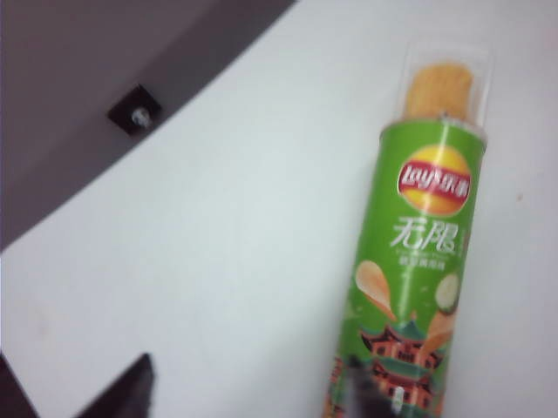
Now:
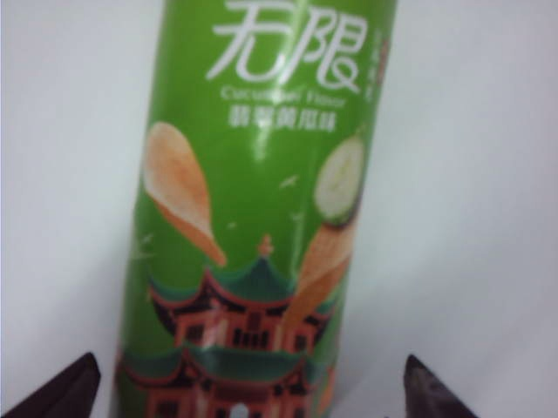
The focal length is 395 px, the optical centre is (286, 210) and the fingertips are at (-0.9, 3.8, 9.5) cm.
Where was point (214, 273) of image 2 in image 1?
[390, 324]
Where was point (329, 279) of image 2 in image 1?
[441, 337]
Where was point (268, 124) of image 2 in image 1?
[415, 264]
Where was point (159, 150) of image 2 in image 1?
[366, 271]
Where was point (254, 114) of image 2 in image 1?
[409, 260]
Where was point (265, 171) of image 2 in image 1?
[413, 283]
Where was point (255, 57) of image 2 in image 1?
[410, 239]
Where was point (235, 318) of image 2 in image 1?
[399, 346]
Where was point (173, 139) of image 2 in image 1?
[373, 267]
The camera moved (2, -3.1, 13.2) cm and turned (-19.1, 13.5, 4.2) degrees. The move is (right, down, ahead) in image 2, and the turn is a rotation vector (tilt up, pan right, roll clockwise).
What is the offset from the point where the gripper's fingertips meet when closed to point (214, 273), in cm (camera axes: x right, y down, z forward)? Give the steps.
Same point in image 1: (390, 324)
Lens distortion: small
Without the rotation = (390, 324) rotated by (19.1, -13.5, -4.2) degrees = (295, 183)
Parallax in y = 183 - 273 = -90 px
Pixels from centre = 183 - 210 = -27 px
Depth = (focal length * move down - pixels from centre * move ahead) / parallax = (395 * (-3.1) - (-27) * 13.2) / (-90) = (-1224.5 - (-356.4)) / (-90) = -868.1 / (-90) = 9.6 cm
Right of the camera = (x - centre x) * depth / focal length = (214 - 286) * 9.6 / 395 = -1.7 cm
Down from the camera = (y - centre y) * depth / focal length = (273 - 210) * 9.6 / 395 = 1.5 cm
Offset = (right, down, depth) - fingertips = (-1.7, 1.5, 9.6) - (-0.9, 3.8, 9.5) = (-0.8, -2.3, 0.1) cm
Between the fingers? no
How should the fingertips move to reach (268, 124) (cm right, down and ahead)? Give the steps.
Same point in image 1: (415, 264)
Lens distortion: small
Without the rotation = (415, 264) rotated by (19.1, -13.5, -4.2) degrees = (317, 125)
Parallax in x = 317 - 268 = 49 px
Pixels from centre = 317 - 286 = 31 px
Depth = (focal length * move right - pixels from centre * move ahead) / parallax = (395 * 2 - 31 * 13.2) / 49 = (790 - 409.2) / 49 = 380.8 / 49 = 7.8 cm
Right of the camera = (x - centre x) * depth / focal length = (268 - 286) * 7.8 / 395 = -0.4 cm
Down from the camera = (y - centre y) * depth / focal length = (124 - 210) * 7.8 / 395 = -1.7 cm
Offset = (right, down, depth) - fingertips = (-0.4, -1.7, 7.8) - (-0.9, 3.8, 9.5) = (0.5, -5.5, -1.7) cm
Between the fingers? no
